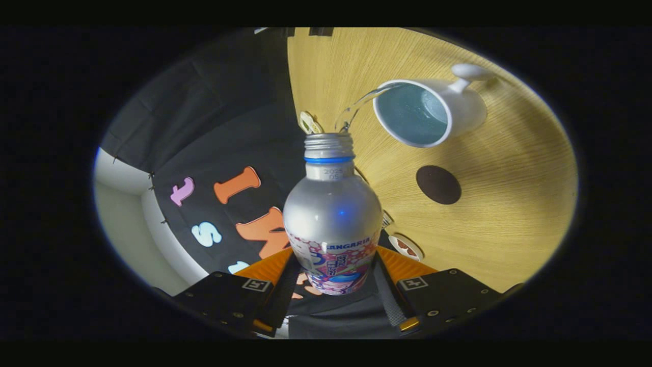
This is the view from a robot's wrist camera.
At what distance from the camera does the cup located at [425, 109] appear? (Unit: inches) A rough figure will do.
5 inches.

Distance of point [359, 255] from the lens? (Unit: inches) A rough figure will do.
4 inches.

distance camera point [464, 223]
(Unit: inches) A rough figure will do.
7 inches.

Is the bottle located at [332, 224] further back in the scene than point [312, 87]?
No.

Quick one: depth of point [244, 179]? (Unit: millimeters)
646 millimeters.

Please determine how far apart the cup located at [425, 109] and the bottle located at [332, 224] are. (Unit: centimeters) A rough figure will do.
15 centimeters.

